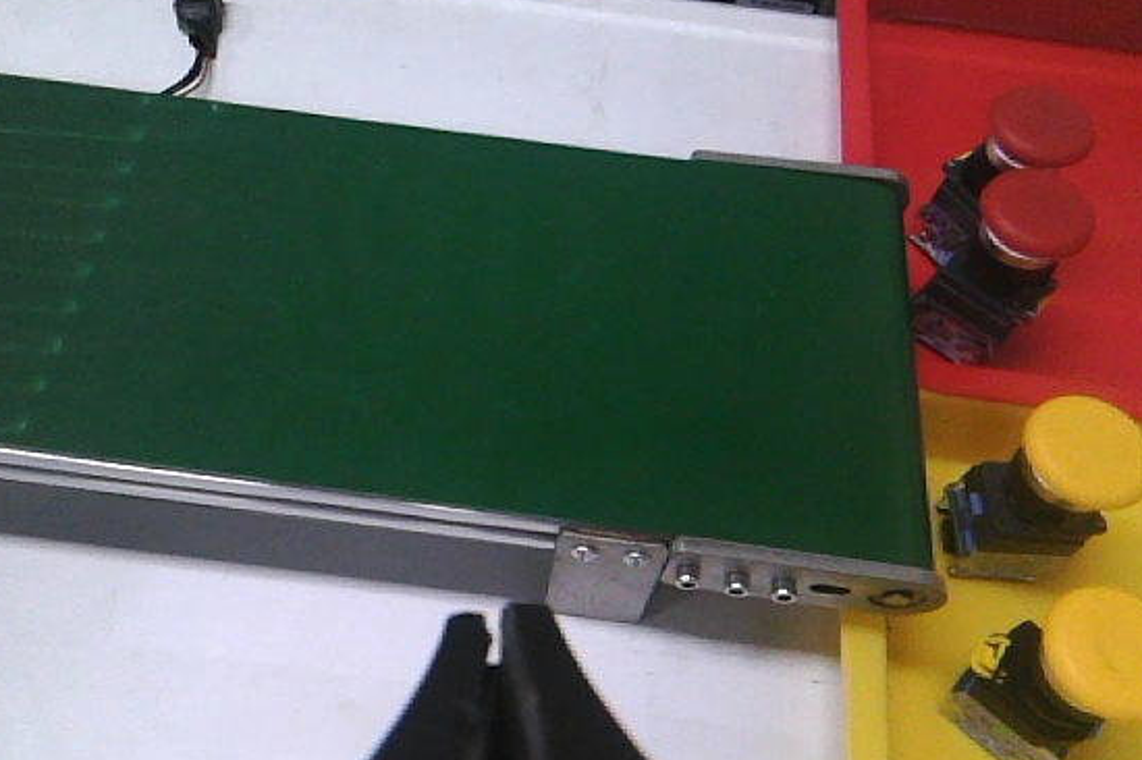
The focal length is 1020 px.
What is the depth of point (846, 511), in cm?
30.7
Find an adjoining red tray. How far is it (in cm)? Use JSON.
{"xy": [949, 28], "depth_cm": 51.5}
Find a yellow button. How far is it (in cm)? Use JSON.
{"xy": [1107, 640], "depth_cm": 28.2}
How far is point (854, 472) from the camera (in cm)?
31.3
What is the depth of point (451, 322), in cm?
33.6
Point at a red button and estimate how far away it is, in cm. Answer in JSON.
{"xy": [1041, 127], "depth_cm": 37.5}
